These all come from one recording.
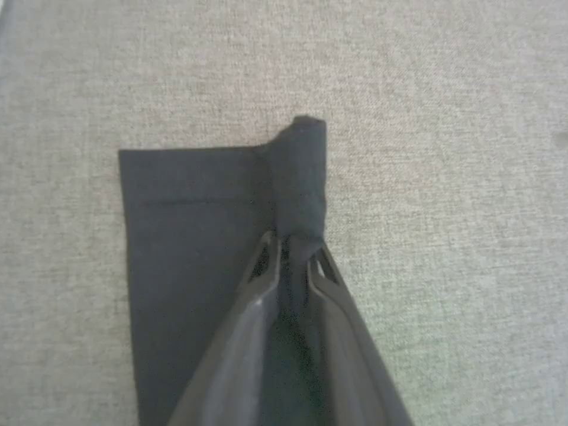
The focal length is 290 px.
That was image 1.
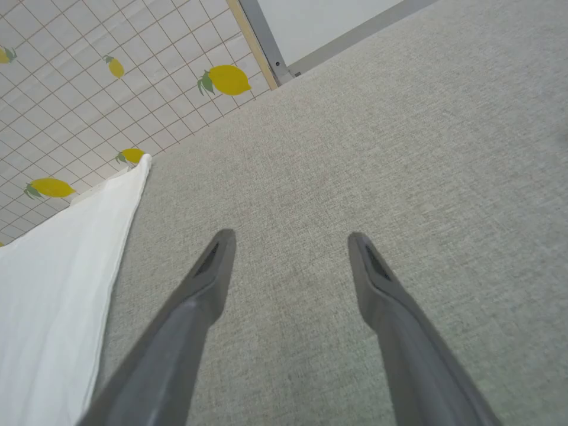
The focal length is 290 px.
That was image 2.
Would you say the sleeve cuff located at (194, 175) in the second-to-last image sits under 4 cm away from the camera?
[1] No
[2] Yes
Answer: 1
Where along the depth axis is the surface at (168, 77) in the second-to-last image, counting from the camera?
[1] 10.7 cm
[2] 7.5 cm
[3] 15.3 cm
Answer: 1
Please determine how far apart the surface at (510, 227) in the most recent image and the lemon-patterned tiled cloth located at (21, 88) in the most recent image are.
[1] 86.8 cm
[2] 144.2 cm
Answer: 1
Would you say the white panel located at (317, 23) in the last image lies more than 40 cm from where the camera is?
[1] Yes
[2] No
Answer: 1
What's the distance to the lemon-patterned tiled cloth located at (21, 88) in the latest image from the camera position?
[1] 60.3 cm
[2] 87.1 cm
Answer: 1
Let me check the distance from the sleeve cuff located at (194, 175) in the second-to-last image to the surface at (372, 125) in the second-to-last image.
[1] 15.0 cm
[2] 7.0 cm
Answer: 2
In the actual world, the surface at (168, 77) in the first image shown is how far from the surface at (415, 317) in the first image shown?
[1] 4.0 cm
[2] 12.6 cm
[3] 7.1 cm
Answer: 2
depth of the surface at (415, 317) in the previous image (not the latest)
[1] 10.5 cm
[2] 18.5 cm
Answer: 1
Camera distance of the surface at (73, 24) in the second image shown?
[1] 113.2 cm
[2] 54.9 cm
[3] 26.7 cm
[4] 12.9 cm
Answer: 2
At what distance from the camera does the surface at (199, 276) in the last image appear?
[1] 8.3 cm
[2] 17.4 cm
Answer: 1
